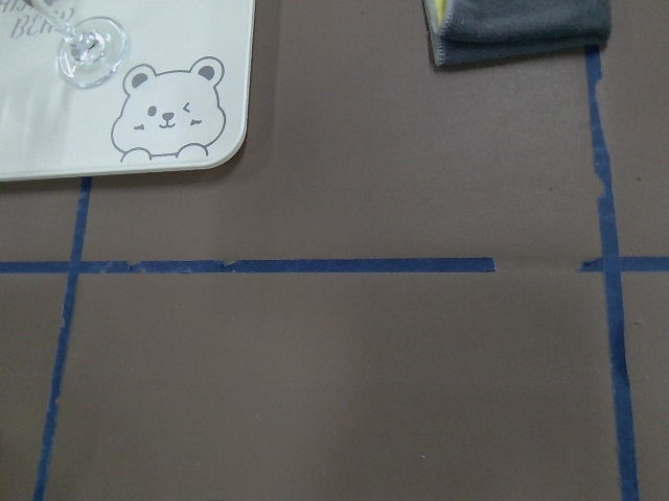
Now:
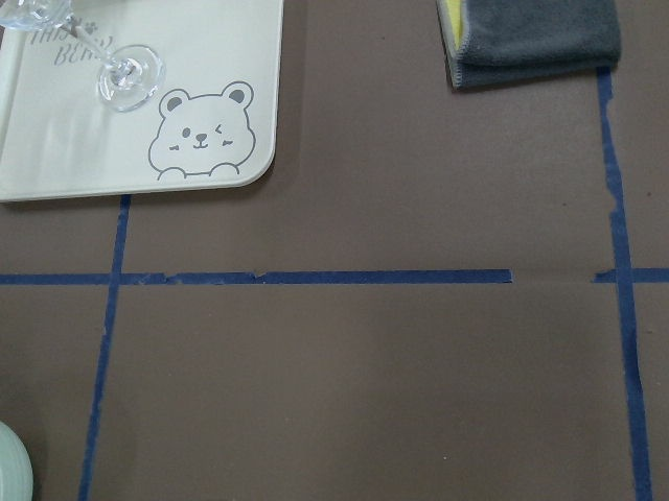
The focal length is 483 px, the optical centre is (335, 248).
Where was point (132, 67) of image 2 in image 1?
[94, 40]
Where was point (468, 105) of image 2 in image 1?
[451, 85]
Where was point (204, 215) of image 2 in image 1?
[170, 199]
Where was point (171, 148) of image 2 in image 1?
[136, 128]
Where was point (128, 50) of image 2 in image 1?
[90, 22]
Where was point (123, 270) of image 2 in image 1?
[83, 258]
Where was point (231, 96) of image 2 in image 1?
[200, 72]
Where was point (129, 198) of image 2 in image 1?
[89, 181]
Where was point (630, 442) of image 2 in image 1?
[617, 438]
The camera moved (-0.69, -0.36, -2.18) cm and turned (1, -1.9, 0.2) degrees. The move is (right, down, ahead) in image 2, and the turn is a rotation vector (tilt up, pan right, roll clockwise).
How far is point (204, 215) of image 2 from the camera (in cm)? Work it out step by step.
Same point in image 1: (170, 199)
Lens distortion: small
With the camera's turn undone = (170, 199) rotated by (-1, 1.9, -0.2) degrees = (188, 209)
Shift in x = 188 − 204 = -16 px
Pixels from centre = 188 − 335 = -147 px
Depth = (focal length × move right − pixels from centre × move ahead) / shift = (483 × (-0.69) − (-147) × (-2.18)) / (-16) = (-333.27 − 320.46) / (-16) = -653.73 / (-16) = 40.9 cm
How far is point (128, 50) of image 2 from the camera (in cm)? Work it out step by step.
Same point in image 1: (90, 22)
Lens distortion: small
With the camera's turn undone = (90, 22) rotated by (-1, 1.9, -0.2) degrees = (111, 36)
Shift in x = 111 − 128 = -17 px
Pixels from centre = 111 − 335 = -224 px
Depth = (focal length × move right − pixels from centre × move ahead) / shift = (483 × (-0.69) − (-224) × (-2.18)) / (-17) = (-333.27 − 488.32) / (-17) = -821.59 / (-17) = 48.3 cm
